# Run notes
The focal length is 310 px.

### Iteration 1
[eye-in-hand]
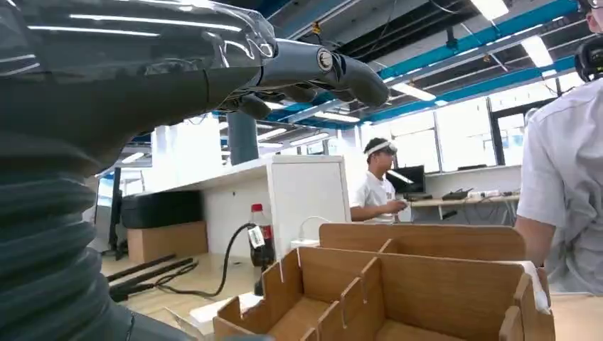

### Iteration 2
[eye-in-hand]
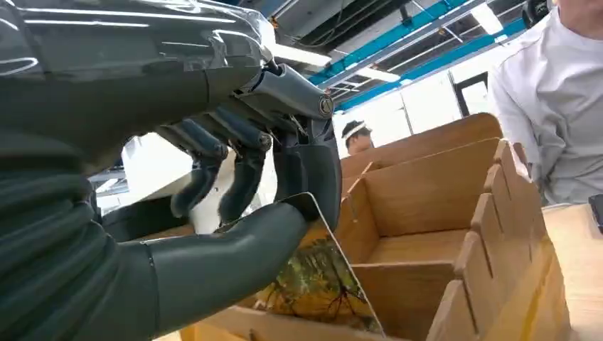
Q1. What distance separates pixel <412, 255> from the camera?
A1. 19.7cm.

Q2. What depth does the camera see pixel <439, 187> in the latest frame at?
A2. 19.8cm.

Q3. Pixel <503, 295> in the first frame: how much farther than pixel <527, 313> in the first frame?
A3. 2.3cm.

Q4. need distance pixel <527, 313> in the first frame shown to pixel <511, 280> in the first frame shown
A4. 2.3cm.

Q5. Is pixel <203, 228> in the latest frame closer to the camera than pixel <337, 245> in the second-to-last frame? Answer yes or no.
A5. No.

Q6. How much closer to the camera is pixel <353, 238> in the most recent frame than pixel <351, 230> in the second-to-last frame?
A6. 7.2cm.

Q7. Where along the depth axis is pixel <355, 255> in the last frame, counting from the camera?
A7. 21.0cm.

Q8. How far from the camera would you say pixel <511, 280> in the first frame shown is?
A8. 17.2cm.

